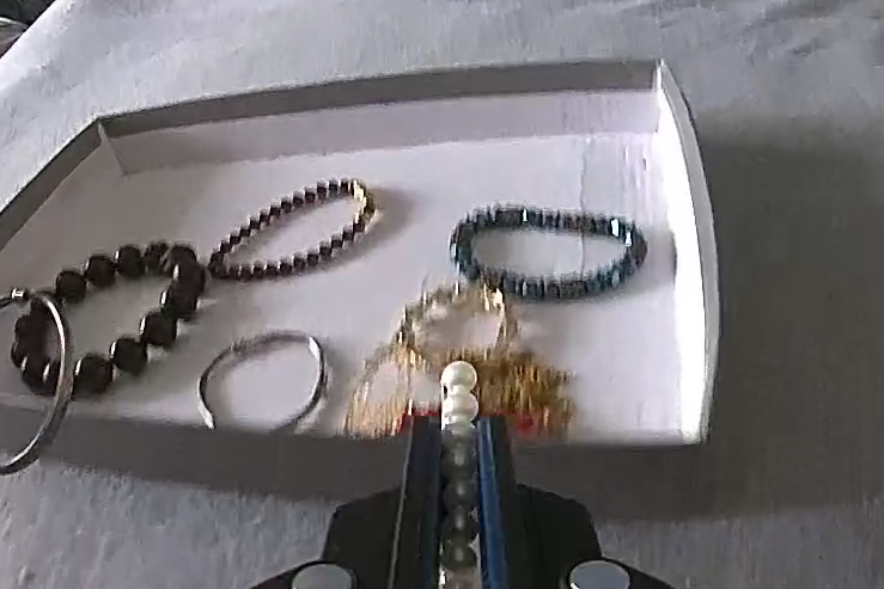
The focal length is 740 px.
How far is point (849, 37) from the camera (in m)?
0.373
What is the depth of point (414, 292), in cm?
26.0
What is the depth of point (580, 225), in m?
0.265
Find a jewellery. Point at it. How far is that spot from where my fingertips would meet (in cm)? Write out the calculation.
Where the fingertips would meet: at (456, 465), depth ≈ 12.9 cm
Jewellery: at (603, 280), depth ≈ 24.1 cm
Forward = object depth − fingertip depth = 24.1 − 12.9 = 11.2 cm
Right of the fingertips ≈ 5.0 cm
Down from the fingertips ≈ -3.1 cm
Distance = √(forward² + right² + down²) = √(11.2² + 5.0² + (-3.1)²) = 12.7 cm
